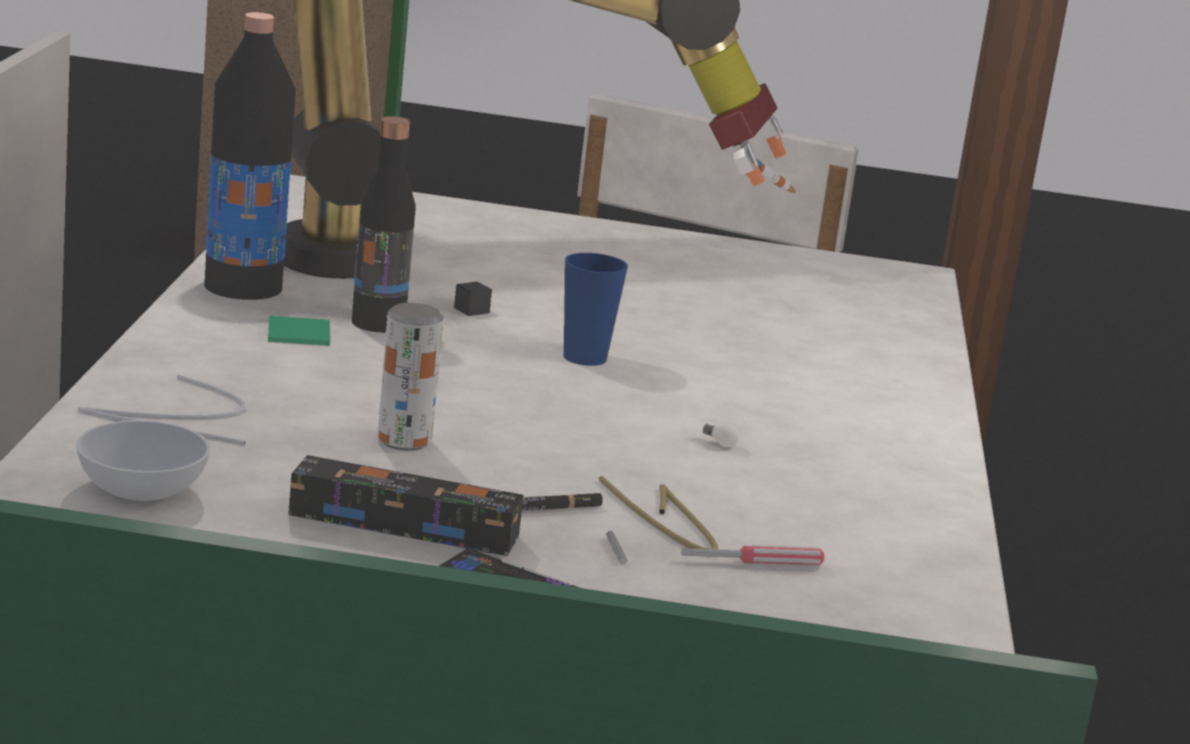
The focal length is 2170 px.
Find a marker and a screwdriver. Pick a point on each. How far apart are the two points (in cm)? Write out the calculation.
Marker: pixel (562, 501), depth ~ 198.4 cm
Screwdriver: pixel (766, 554), depth ~ 192.0 cm
Gap in the image plane ~ 18.6 cm
Depth gap = 198.4 - 192.0 = 6.4 cm
Total distance = sqrt(gap in the image plane**2 + depth gap**2) = sqrt(18.6**2 + 6.4**2) = 19.7 cm
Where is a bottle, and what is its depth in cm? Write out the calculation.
Pixel: (385, 232)
Edges: (377, 331), (396, 117)
Apparent size = sqrt((396 - 377)**2 + (331 - 117)**2) = 215 px
Real size ~ 23.6 cm
Depth = focal length * real size / apparent size = 2170 * 23.6 / 215 = 238.2 cm
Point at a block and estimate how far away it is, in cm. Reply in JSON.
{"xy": [472, 298], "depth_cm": 244.8}
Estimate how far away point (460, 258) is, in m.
2.65
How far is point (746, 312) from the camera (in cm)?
257.9
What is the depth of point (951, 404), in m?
2.37
